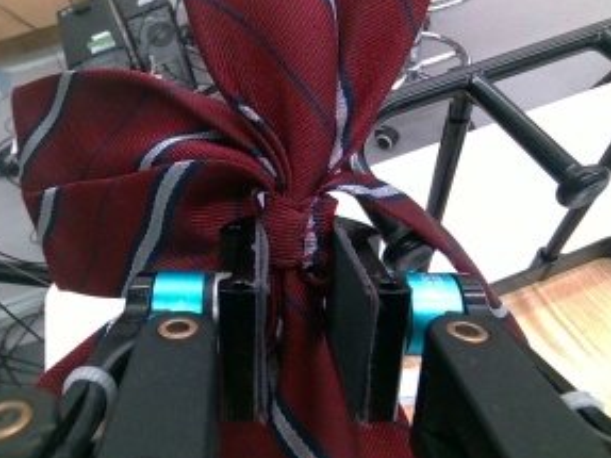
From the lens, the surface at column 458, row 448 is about 6.6 centimeters away.
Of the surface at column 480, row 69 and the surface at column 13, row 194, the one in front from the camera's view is the surface at column 480, row 69.
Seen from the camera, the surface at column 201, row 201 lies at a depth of 10.6 centimeters.
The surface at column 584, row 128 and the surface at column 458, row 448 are 43.4 centimeters apart.
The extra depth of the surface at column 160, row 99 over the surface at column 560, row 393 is 3.5 centimeters.
